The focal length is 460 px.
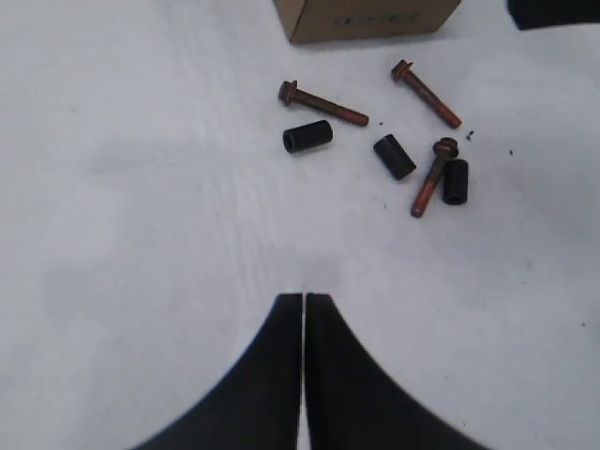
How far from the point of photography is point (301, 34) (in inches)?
14.57

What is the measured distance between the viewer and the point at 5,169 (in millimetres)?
284

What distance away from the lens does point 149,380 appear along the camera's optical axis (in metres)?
0.261

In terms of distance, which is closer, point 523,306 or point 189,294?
point 189,294

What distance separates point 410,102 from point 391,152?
0.071 meters

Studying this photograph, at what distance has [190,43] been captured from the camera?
353 mm

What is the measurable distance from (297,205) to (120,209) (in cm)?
11.6

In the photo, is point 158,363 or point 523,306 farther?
point 523,306

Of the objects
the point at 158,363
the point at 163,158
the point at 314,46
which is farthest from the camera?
the point at 314,46

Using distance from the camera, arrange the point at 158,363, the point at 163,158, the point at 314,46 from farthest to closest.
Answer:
1. the point at 314,46
2. the point at 163,158
3. the point at 158,363

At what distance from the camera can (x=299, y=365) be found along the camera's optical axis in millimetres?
91

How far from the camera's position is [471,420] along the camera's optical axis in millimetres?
301

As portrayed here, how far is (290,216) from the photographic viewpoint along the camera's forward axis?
0.322 m

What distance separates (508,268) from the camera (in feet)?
1.161

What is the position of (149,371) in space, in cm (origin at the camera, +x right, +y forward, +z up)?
(-8.5, 26.3, -9.4)

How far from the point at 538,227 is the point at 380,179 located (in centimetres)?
13.8

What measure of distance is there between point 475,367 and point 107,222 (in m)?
0.259

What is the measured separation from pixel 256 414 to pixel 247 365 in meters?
0.016

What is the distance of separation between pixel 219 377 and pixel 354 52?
27.8cm

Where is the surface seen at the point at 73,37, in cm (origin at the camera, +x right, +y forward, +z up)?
(-16.0, 33.0, 11.8)

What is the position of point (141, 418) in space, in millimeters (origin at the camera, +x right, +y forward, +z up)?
(-86, 253, -116)

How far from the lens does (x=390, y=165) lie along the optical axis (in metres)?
0.347

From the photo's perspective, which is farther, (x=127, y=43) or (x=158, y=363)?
(x=127, y=43)
